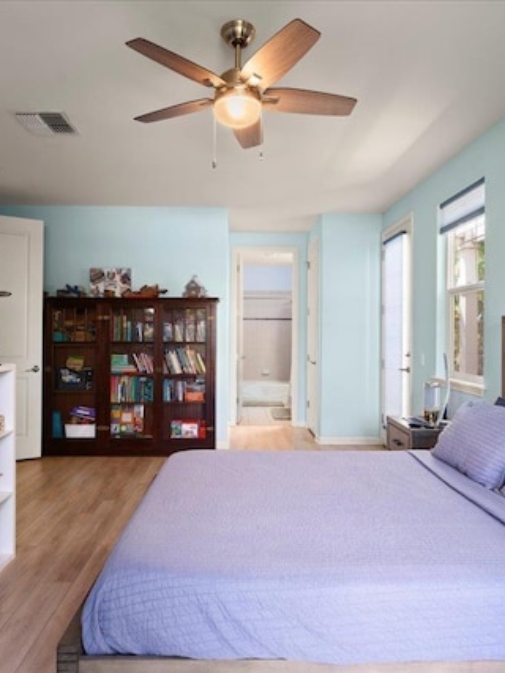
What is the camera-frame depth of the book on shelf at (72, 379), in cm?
457.8
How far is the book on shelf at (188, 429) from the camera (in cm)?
457.0
